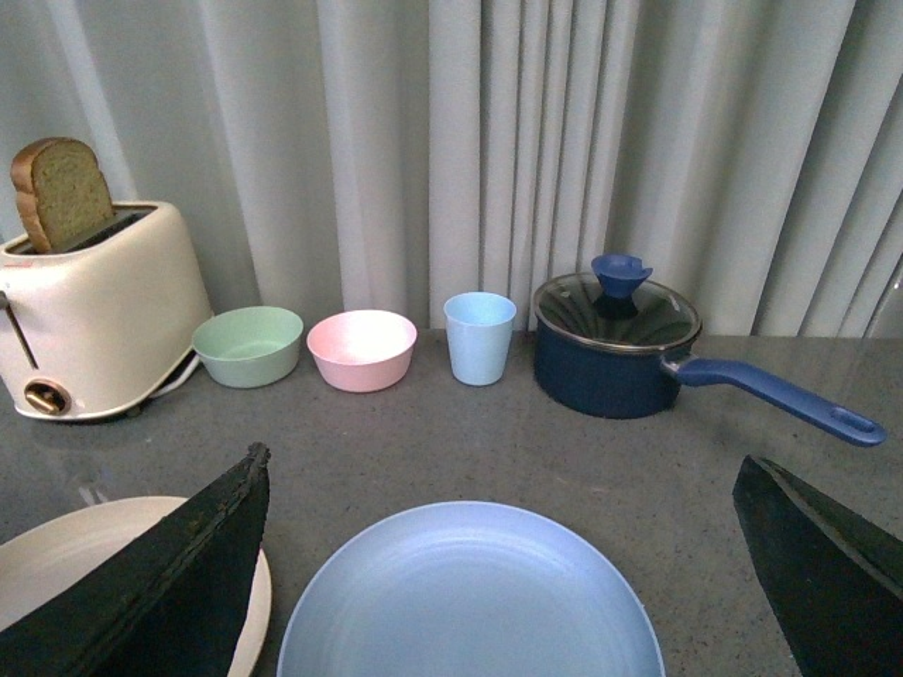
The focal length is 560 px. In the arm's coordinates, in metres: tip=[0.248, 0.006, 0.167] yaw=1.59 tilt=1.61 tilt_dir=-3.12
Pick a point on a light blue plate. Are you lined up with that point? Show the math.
Light blue plate: pixel (471, 594)
Spot straight below the gripper: below the picture
Gap right in the picture ≈ -0.004 m
Gap up in the picture ≈ 0.182 m
Picture right, in the arm's axes = (cos(yaw), sin(yaw)) = (cos(1.59), sin(1.59)) = (-0.019, 1.000)
Picture up, in the arm's axes = (-sin(yaw), cos(yaw)) = (-1.000, -0.019)
Move = gap right * picture right + gap up * picture up = -0.004 * (-0.019, 1.000) + 0.182 * (-1.000, -0.019) = (-0.182, -0.007) m
New position = tip + move = (0.248, 0.006) + (-0.182, -0.007) = (0.066, -0.001) m
Distance to move = sqrt((-0.182)^2 + (-0.007)^2) = 0.182 m
Lined up (within 0.02 m)? 0.182 >= 0.02, so no
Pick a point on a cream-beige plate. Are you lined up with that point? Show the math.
Cream-beige plate: pixel (83, 556)
Spot straight below the gripper: below the picture
Gap right in the picture ≈ -0.280 m
Gap up in the picture ≈ 0.202 m
Picture right, in the arm's axes = (cos(yaw), sin(yaw)) = (cos(1.59), sin(1.59)) = (-0.019, 1.000)
Picture up, in the arm's axes = (-sin(yaw), cos(yaw)) = (-1.000, -0.019)
Move = gap right * picture right + gap up * picture up = -0.280 * (-0.019, 1.000) + 0.202 * (-1.000, -0.019) = (-0.197, -0.284) m
New position = tip + move = (0.248, 0.006) + (-0.197, -0.284) = (0.051, -0.278) m
Distance to move = sqrt((-0.197)^2 + (-0.284)^2) = 0.346 m
Lined up (within 0.02 m)? 0.346 >= 0.02, so no
